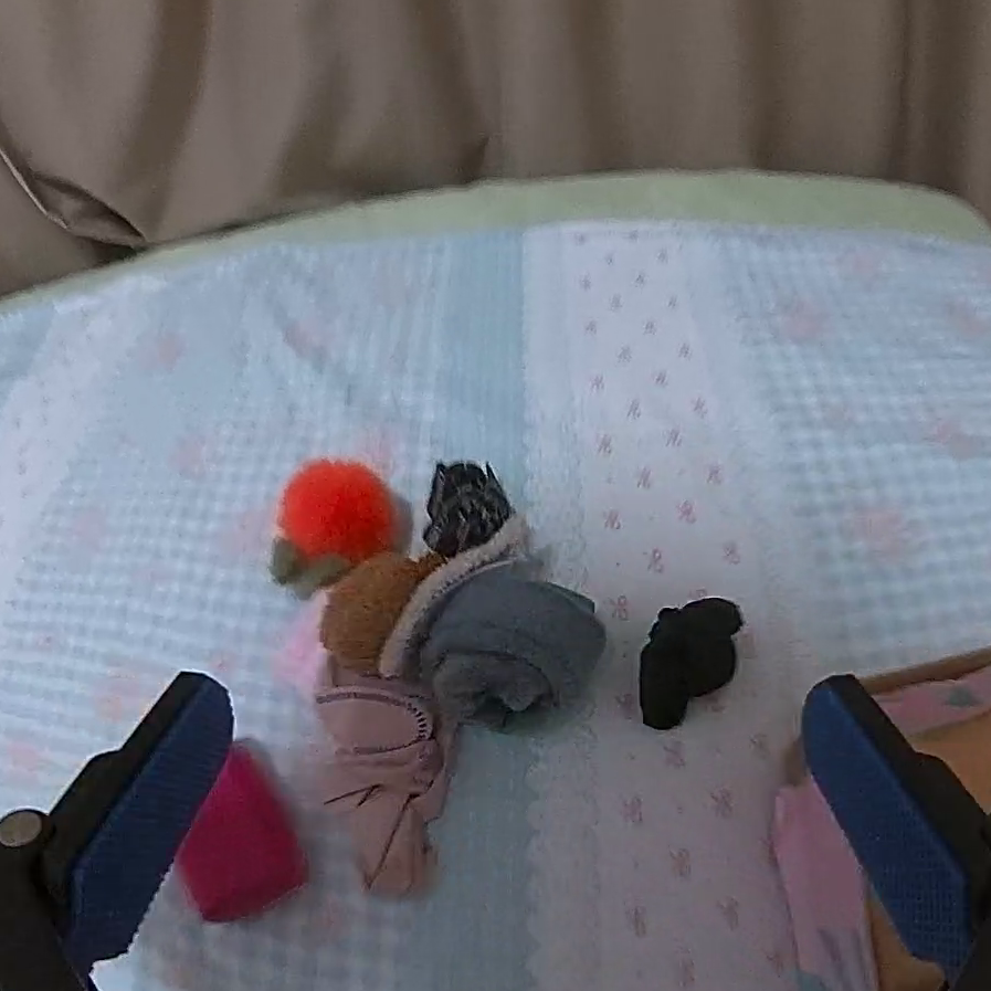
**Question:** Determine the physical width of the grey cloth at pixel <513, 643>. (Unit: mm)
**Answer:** approximately 84mm

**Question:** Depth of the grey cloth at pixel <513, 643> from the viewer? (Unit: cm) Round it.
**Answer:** approximately 32cm

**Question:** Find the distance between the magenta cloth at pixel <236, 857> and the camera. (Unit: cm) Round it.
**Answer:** approximately 28cm

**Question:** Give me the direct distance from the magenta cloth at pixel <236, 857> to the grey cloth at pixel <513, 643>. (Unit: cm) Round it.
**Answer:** approximately 18cm

